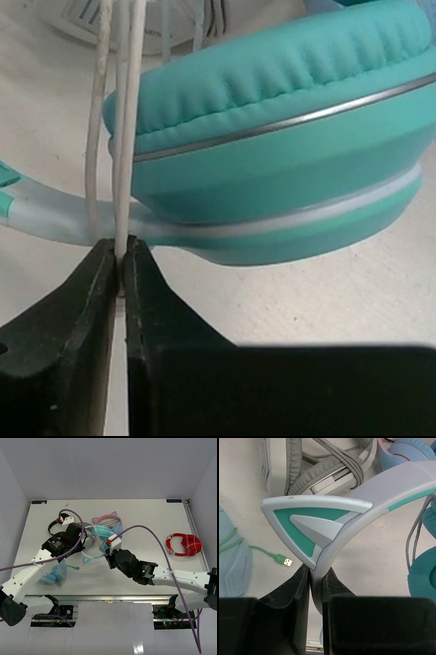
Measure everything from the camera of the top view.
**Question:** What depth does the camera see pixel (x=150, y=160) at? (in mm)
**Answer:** Approx. 120 mm.

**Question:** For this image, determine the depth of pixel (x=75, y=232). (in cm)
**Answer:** Approx. 15.2 cm.

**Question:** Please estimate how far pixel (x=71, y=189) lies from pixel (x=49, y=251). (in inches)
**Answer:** Approx. 1.6 in.

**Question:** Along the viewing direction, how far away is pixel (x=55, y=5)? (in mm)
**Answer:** Approx. 292 mm.

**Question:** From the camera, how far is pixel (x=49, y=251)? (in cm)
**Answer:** Approx. 31.8 cm.

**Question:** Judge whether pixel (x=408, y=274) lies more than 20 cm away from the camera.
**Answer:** Yes.

